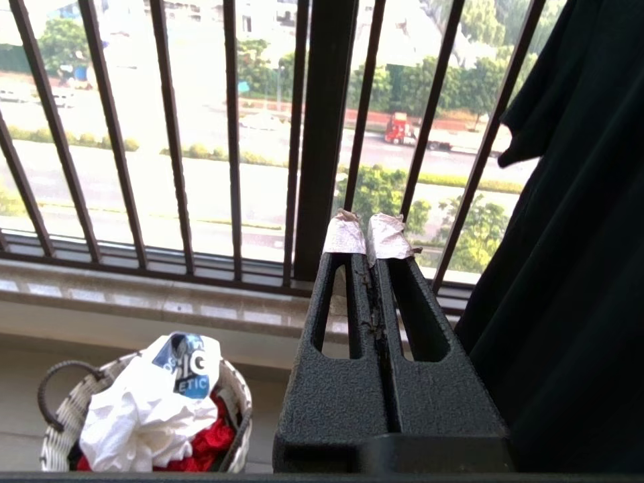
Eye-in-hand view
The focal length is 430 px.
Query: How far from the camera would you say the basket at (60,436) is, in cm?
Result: 86.3 cm
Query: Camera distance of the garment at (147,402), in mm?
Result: 769 mm
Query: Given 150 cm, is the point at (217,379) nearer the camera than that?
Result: yep
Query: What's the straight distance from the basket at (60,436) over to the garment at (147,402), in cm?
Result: 25.5 cm
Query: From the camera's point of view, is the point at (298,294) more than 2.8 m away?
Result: nope
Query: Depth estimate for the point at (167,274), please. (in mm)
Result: 1207 mm
